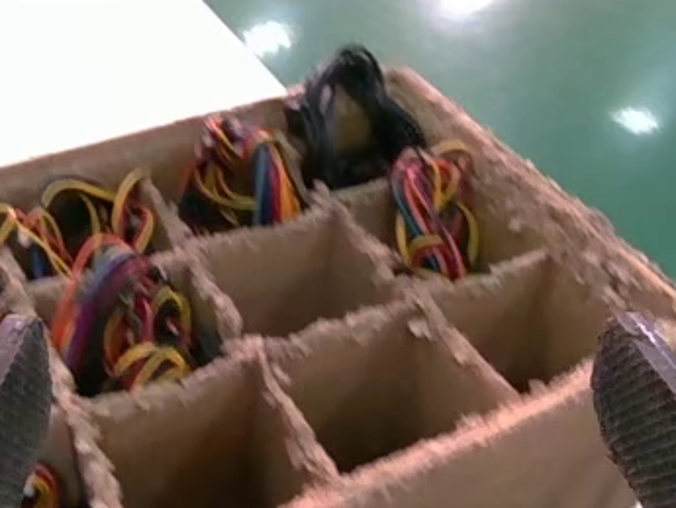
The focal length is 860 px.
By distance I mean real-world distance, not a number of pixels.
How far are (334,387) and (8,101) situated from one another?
666 mm

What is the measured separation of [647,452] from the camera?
0.134 meters

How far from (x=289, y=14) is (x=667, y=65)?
1.021m

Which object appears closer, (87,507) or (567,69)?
(87,507)

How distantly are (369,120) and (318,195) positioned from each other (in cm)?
7.8

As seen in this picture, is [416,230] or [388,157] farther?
[388,157]

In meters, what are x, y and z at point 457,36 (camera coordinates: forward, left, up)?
(2.373, -0.315, 0.585)

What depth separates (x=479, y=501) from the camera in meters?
0.386

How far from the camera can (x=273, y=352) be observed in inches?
16.20

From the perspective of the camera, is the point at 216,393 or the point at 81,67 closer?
the point at 216,393

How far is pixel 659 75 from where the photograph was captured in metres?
2.338

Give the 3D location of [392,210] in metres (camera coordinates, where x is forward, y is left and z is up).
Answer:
(0.515, -0.031, 0.025)

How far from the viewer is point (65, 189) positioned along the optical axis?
460mm

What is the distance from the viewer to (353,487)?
33.8cm

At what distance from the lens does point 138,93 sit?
0.981m

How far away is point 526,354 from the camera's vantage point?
52.6 cm

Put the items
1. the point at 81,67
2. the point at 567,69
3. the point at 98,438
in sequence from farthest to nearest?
the point at 567,69
the point at 81,67
the point at 98,438

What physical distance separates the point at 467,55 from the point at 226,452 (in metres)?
2.018

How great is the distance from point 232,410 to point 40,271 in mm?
129

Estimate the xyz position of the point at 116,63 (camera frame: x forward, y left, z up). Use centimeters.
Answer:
(102.3, 26.9, 22.9)

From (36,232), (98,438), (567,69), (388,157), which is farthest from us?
(567,69)

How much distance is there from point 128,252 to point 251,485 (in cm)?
14.5

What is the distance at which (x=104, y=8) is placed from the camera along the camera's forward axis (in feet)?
3.657
